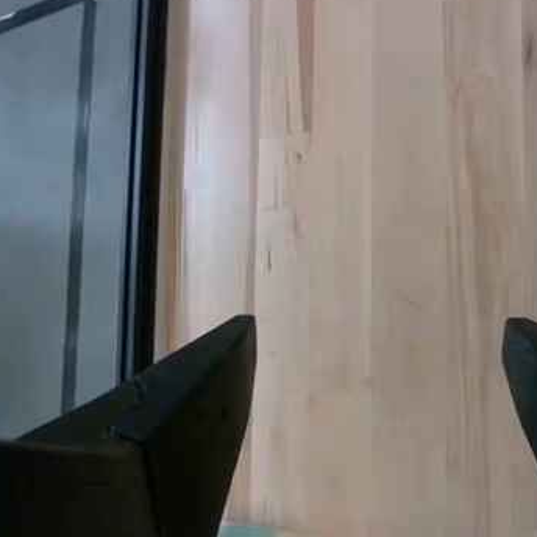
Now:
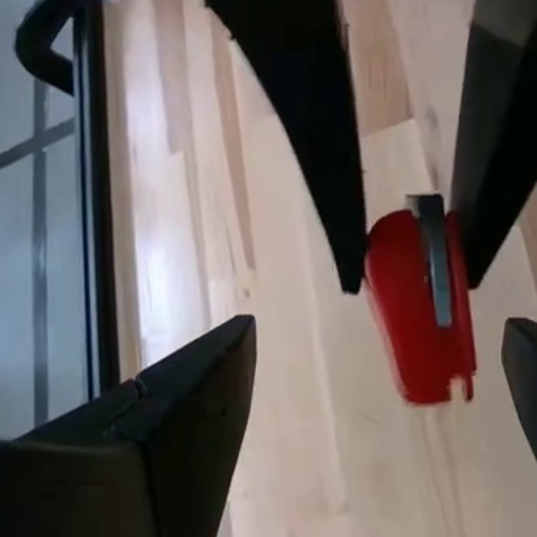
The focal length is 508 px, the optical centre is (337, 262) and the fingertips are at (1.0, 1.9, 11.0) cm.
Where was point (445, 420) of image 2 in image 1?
[487, 317]
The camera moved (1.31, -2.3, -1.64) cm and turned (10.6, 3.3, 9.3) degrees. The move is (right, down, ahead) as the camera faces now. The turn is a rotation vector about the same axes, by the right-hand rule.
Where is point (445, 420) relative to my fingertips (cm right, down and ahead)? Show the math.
In image 1: (487, 317)
Lens distortion: small
Without the rotation = (487, 317) rotated by (-10.6, -3.3, -9.3) degrees = (475, 390)
Parallax in x = 475 - 445 = 30 px
Pixels from centre = 475 - 337 = 138 px
Depth = (focal length * move right - pixels from centre * move ahead) / parallax = (508 * 1.31 - 138 * (-1.64)) / 30 = (665.48 - (-226.32)) / 30 = 891.8 / 30 = 29.7 cm
Right of the camera = (x - centre x) * depth / focal length = (445 - 337) * 29.7 / 508 = 6.3 cm
Down from the camera = (y - centre y) * depth / focal length = (420 - 262) * 29.7 / 508 = 9.2 cm
From the fingertips = (right, down, depth) - fingertips = (6.3, 9.2, 29.7) - (1.0, 1.9, 11.0) = (5.3, 7.3, 18.7) cm
Between the fingers? no
